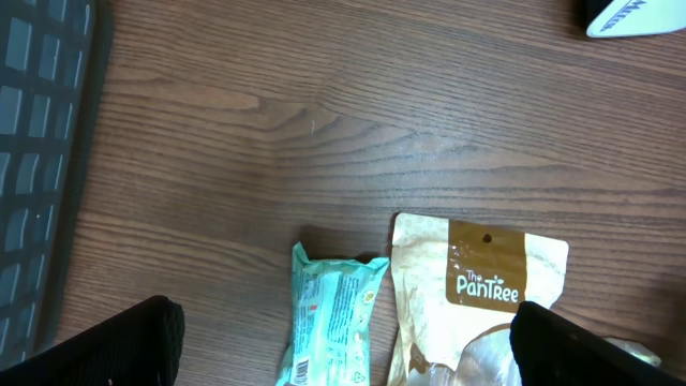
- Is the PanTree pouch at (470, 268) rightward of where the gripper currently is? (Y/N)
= Y
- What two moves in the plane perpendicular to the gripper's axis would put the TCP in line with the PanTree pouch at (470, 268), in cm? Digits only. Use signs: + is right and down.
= (10.0, 10.1)
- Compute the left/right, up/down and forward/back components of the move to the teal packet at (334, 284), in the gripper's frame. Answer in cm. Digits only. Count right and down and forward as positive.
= (-0.7, 10.8, 13.8)
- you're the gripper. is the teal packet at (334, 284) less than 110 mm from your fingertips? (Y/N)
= N
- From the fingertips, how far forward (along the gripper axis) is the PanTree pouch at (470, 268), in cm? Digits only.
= 15.0
